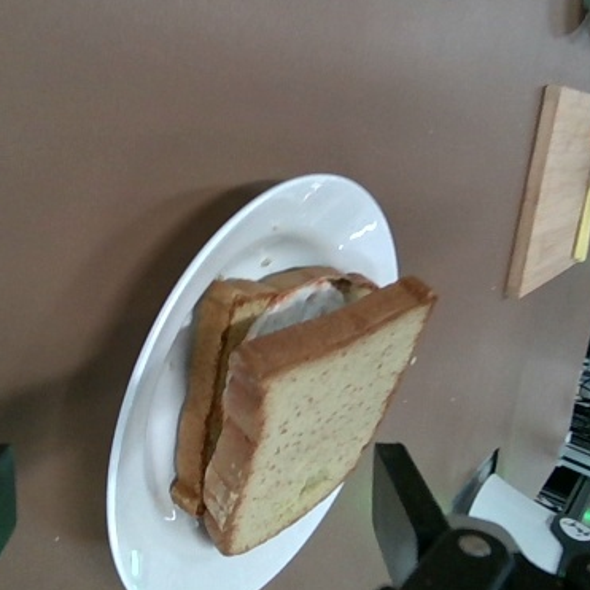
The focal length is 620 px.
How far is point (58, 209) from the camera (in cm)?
21.7
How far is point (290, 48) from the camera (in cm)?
30.0
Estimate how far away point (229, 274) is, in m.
0.28
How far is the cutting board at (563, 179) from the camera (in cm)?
74.1
